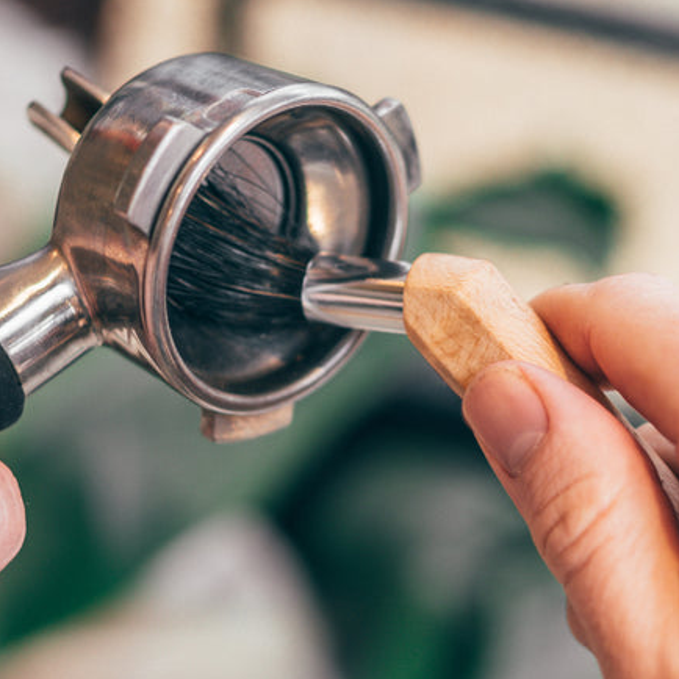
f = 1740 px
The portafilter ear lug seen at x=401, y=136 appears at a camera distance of 16 in.
